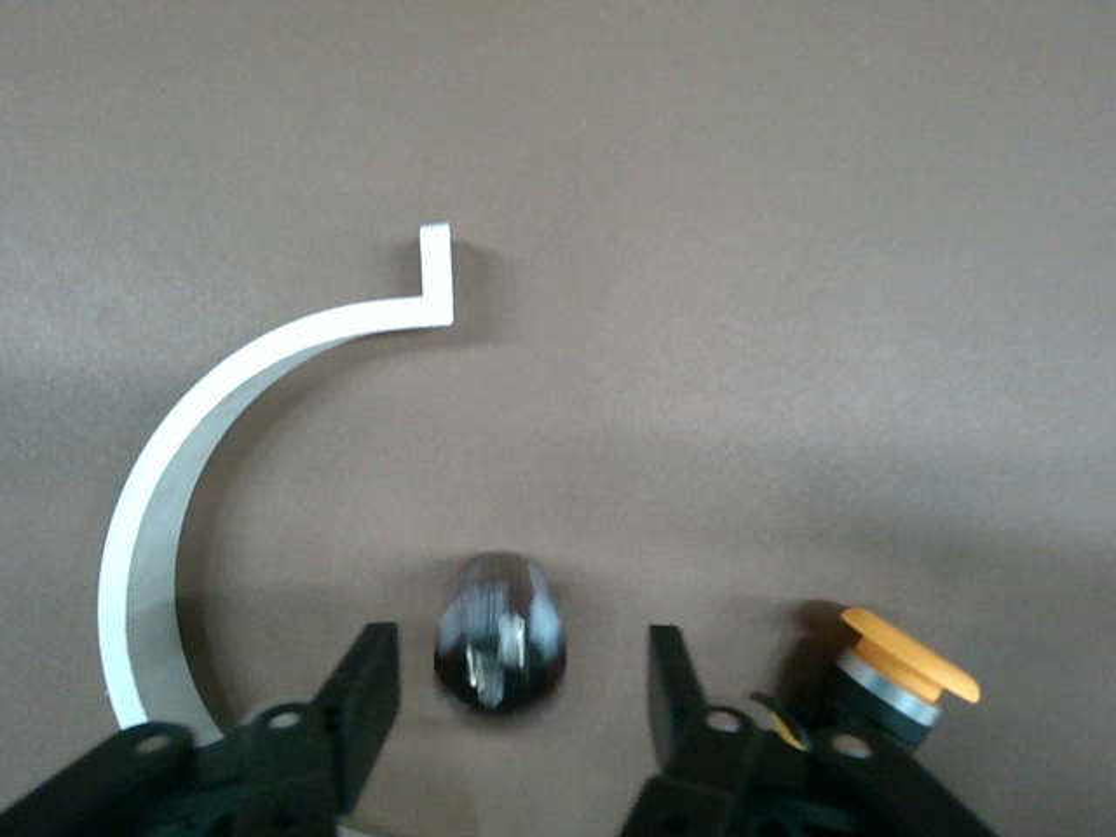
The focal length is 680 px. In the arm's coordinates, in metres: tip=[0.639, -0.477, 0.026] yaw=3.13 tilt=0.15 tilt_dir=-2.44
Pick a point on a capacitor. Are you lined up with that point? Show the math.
Capacitor: at (501, 633)
Going straight down, the gripper lands at: (521, 681)
Offset right in the picture ~ -0.005 m
Offset up in the picture ~ 0.017 m
Picture right, in the arm's axes = (cos(yaw), sin(yaw)) = (cos(3.13), sin(3.13)) = (-1.000, 0.012)
Picture up, in the arm's axes = (-sin(yaw), cos(yaw)) = (-0.012, -1.000)
Move = offset right * picture right + offset up * picture up = -0.005 * (-1.000, 0.012) + 0.017 * (-0.012, -1.000) = (0.005, -0.017) m
New position = tip + move = (0.639, -0.477) + (0.005, -0.017) = (0.644, -0.494) m
Distance to move = sqrt(0.005**2 + (-0.017)**2) = 0.018 m
Lined up (within 0.02 m)? 0.018 < 0.02, so yes
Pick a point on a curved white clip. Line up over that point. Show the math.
Curved white clip: at (183, 473)
Going straight down, the gripper lands at: (521, 681)
Offset right in the picture ~ -0.084 m
Offset up in the picture ~ 0.052 m
Picture right, in the arm's axes = (cos(yaw), sin(yaw)) = (cos(3.13), sin(3.13)) = (-1.000, 0.012)
Picture up, in the arm's axes = (-sin(yaw), cos(yaw)) = (-0.012, -1.000)
Move = offset right * picture right + offset up * picture up = -0.084 * (-1.000, 0.012) + 0.052 * (-0.012, -1.000) = (0.083, -0.053) m
New position = tip + move = (0.639, -0.477) + (0.083, -0.053) = (0.722, -0.530) m
Distance to move = sqrt(0.083**2 + (-0.053)**2) = 0.098 m
Already lined up (within 0.02 m)? 0.098 >= 0.02, so no
